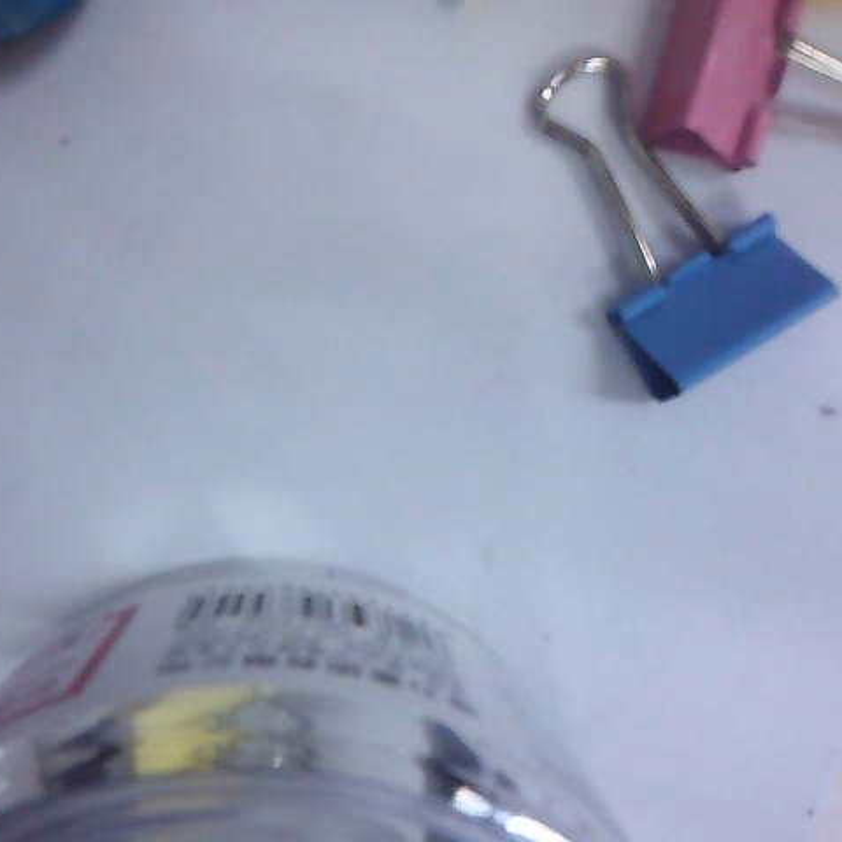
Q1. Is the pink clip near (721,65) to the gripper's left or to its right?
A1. Right

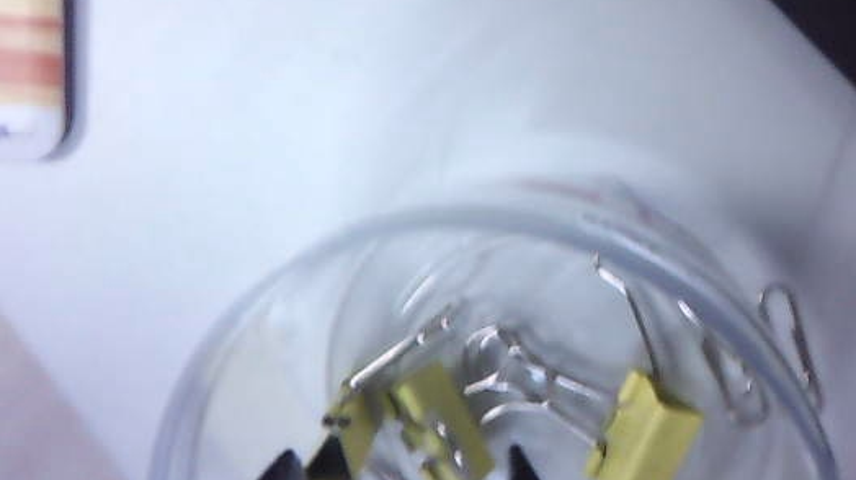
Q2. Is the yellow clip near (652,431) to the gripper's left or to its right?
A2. Right

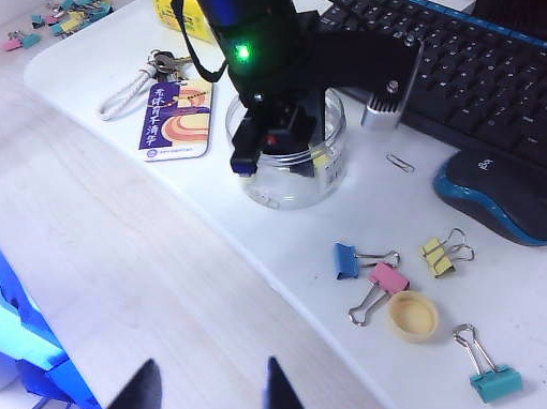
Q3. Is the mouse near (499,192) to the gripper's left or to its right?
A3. Right

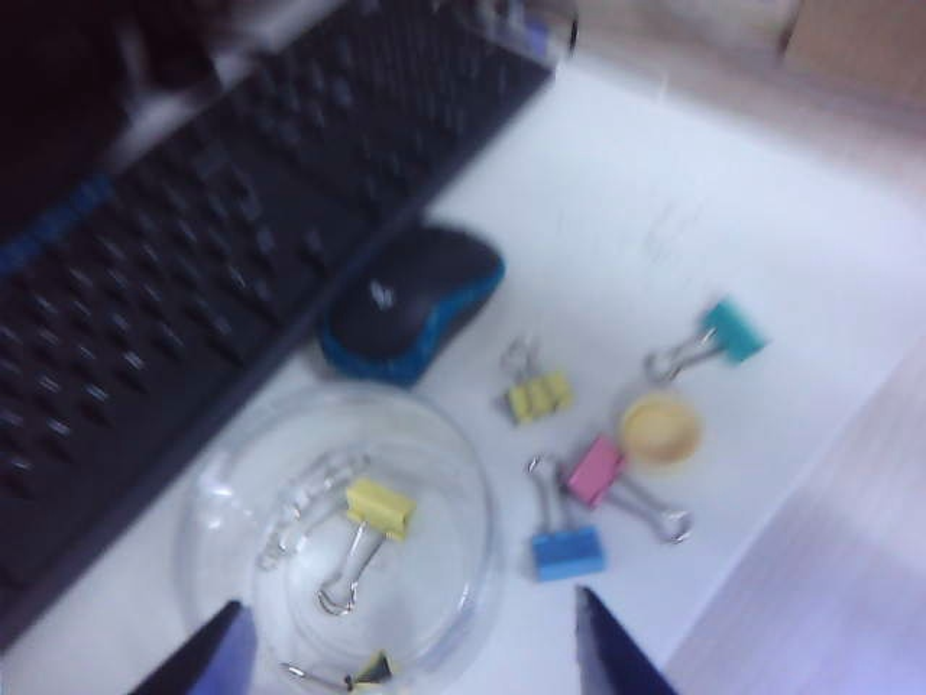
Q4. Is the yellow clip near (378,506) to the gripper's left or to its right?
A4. Left

